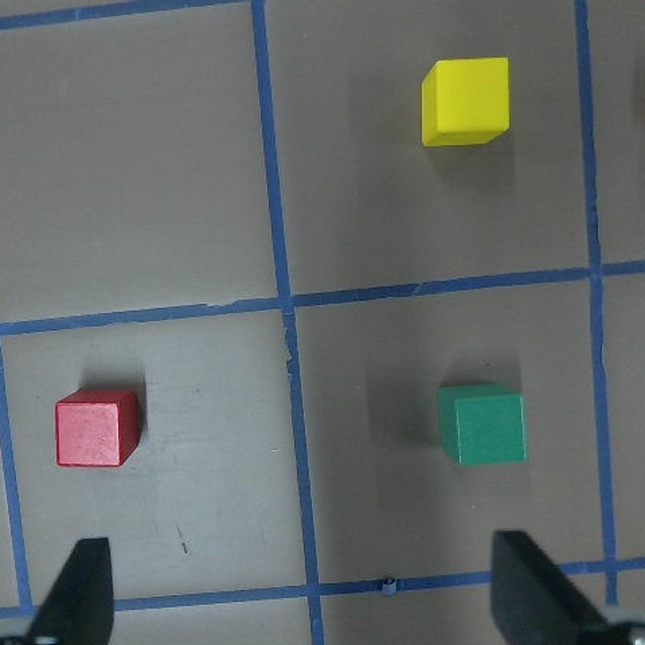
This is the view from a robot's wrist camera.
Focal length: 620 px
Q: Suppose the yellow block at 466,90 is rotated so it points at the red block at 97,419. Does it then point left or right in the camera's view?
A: left
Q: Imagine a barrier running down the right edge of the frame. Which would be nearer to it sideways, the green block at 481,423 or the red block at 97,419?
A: the green block
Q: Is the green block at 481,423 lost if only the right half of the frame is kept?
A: no
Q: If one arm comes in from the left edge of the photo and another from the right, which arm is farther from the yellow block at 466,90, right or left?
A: left
